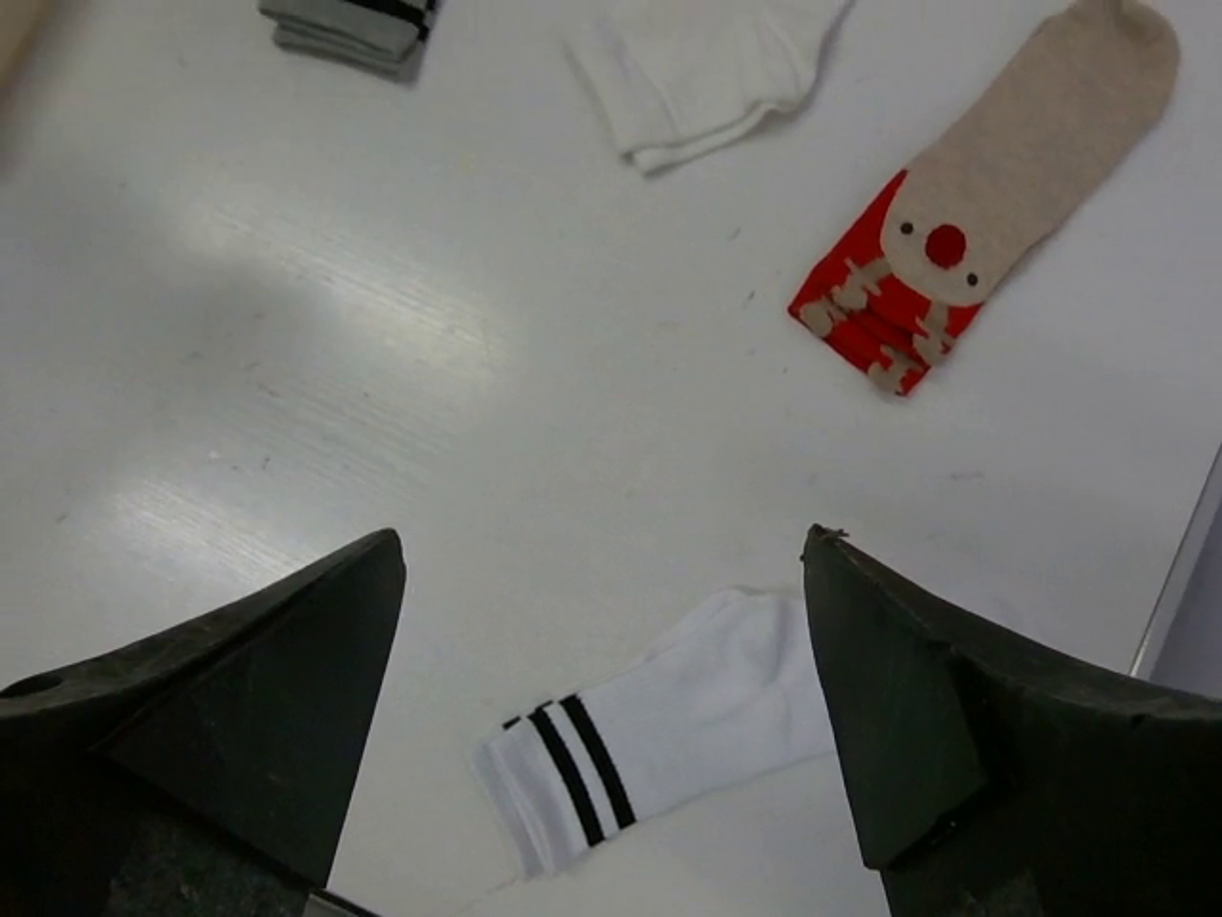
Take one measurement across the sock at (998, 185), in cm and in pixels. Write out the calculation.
Real size ≈ 7.7 cm
Edge pixels: (944, 136), (1050, 232)
Size in the image = √((1050 − 944)² + (232 − 136)²) = 143 px
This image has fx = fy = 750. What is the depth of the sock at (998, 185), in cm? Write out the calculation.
Distance = focal length × real size ÷ size in the image = 750 × 7.7 ÷ 143 = 40.4 cm
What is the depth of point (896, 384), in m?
0.389
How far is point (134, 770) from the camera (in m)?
0.070
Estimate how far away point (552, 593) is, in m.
0.392
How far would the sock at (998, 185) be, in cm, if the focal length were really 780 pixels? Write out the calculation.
Distance = focal length × real size ÷ size in the image = 780 × 7.7 ÷ 143 = 42.0 cm
